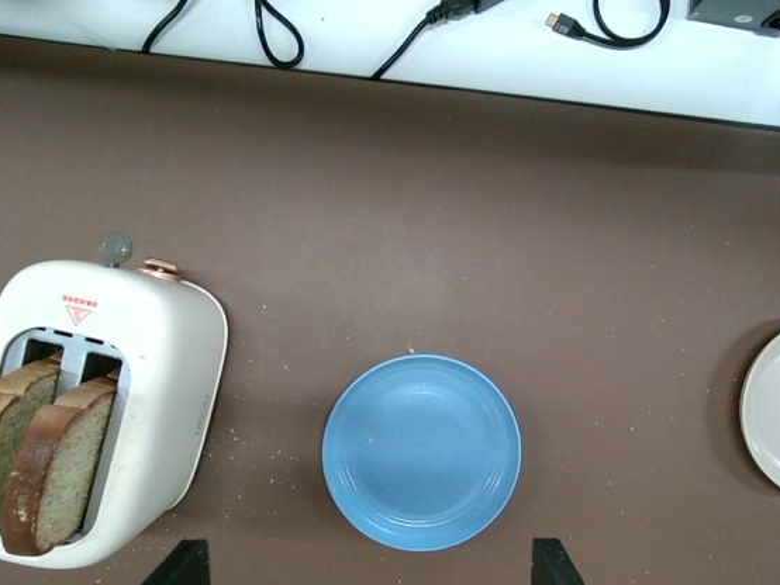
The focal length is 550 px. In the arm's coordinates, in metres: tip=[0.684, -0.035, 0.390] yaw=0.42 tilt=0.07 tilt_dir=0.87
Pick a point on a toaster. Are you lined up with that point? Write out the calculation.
Toaster: at (144, 322)
Where the gripper would land: (372, 385)
Offset right in the picture: about -0.161 m
Offset up in the picture: about 0.068 m
Picture right, in the arm's axes = (cos(yaw), sin(yaw)) = (cos(0.42), sin(0.42)) = (0.913, 0.408)
Picture up, in the arm's axes = (-sin(yaw), cos(yaw)) = (-0.408, 0.913)
Move = offset right * picture right + offset up * picture up = -0.161 * (0.913, 0.408) + 0.068 * (-0.408, 0.913) = (-0.175, -0.004) m
Target = tip + move = (0.684, -0.035) + (-0.175, -0.004) = (0.509, -0.039) m
Length of the move = sqrt((-0.175)^2 + (-0.004)^2) = 0.175 m
Lined up (within 0.02 m)? 0.175 >= 0.02, so no
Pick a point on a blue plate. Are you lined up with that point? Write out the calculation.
Blue plate: at (423, 442)
Where the gripper would land: (372, 385)
Offset right in the picture: about 0.050 m
Offset up in the picture: about -0.062 m
Picture right, in the arm's axes = (cos(yaw), sin(yaw)) = (cos(0.42), sin(0.42)) = (0.913, 0.408)
Picture up, in the arm's axes = (-sin(yaw), cos(yaw)) = (-0.408, 0.913)
Move = offset right * picture right + offset up * picture up = 0.050 * (0.913, 0.408) + (-0.062) * (-0.408, 0.913) = (0.071, -0.036) m
Target = tip + move = (0.684, -0.035) + (0.071, -0.036) = (0.755, -0.071) m
Length of the move = sqrt(0.071^2 + (-0.036)^2) = 0.080 m
Lined up (within 0.02 m)? 0.080 >= 0.02, so no
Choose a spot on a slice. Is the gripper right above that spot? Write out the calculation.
Slice: at (57, 460)
Where the gripper would land: (372, 385)
Offset right in the picture: about -0.193 m
Offset up in the picture: about -0.016 m
Picture right, in the arm's axes = (cos(yaw), sin(yaw)) = (cos(0.42), sin(0.42)) = (0.913, 0.408)
Picture up, in the arm's axes = (-sin(yaw), cos(yaw)) = (-0.408, 0.913)
Move = offset right * picture right + offset up * picture up = -0.193 * (0.913, 0.408) + (-0.016) * (-0.408, 0.913) = (-0.170, -0.093) m
Target = tip + move = (0.684, -0.035) + (-0.170, -0.093) = (0.514, -0.128) m
Length of the move = sqrt((-0.170)^2 + (-0.093)^2) = 0.194 m
Lined up (within 0.02 m)? 0.194 >= 0.02, so no
